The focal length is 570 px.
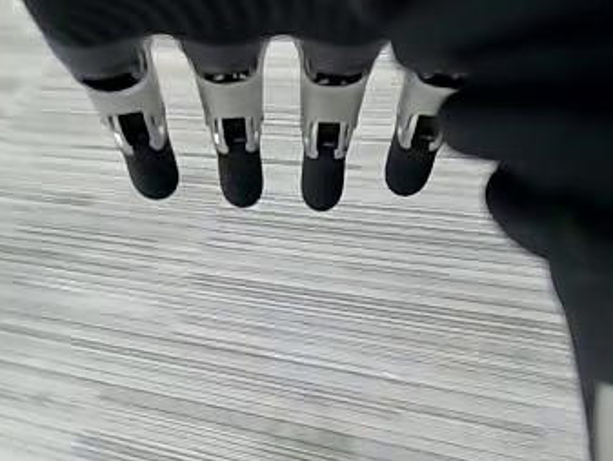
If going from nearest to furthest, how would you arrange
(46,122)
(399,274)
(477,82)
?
(477,82), (399,274), (46,122)

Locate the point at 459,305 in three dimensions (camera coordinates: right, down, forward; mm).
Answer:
(189, 92, 694)

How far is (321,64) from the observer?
0.433 feet

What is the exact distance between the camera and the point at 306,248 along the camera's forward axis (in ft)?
2.59

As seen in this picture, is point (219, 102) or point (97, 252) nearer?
point (219, 102)

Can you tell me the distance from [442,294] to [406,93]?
58.6 centimetres

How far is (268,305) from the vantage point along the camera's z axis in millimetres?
745

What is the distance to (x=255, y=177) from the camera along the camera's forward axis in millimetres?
206

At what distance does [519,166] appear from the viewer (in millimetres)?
58

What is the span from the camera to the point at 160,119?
160mm

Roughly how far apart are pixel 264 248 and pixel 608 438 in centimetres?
72.4

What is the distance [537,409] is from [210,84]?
1.884ft

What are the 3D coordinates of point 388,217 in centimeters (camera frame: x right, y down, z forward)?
(11.3, -1.6, 79.8)

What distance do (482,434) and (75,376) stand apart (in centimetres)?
51.9

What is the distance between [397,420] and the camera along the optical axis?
24.30 inches

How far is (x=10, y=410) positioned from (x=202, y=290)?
293mm

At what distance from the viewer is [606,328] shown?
61mm

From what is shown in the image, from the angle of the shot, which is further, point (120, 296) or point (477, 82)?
point (120, 296)

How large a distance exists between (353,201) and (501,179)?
76.8 cm

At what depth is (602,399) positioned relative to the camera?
82mm

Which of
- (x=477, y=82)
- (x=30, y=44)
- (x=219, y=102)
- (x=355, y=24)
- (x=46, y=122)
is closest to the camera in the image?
(x=477, y=82)

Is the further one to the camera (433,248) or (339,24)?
(433,248)

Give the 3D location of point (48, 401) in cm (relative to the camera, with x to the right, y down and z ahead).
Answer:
(-33.6, 22.2, 72.0)
